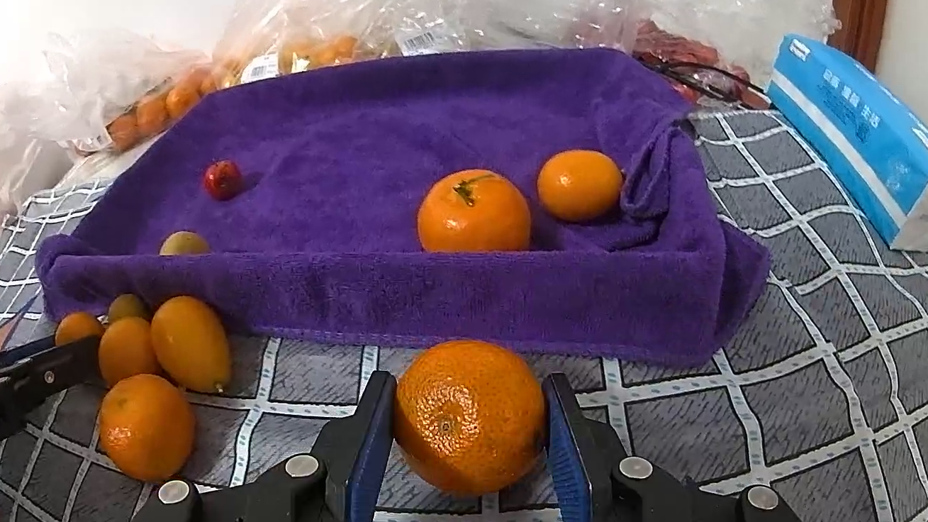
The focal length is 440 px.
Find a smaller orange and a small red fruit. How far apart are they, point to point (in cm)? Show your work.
Smaller orange: at (580, 181), depth ≈ 17.2 cm
Small red fruit: at (222, 175), depth ≈ 22.6 cm
Offset across the image ≈ 19.4 cm
Depth offset = 22.6 − 17.2 = 5.4 cm
Distance = √(offset across the image² + depth offset²) = √(19.4² + 5.4²) = 20.1 cm
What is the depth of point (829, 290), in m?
0.14
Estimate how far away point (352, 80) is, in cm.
28.9
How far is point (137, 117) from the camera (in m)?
0.35
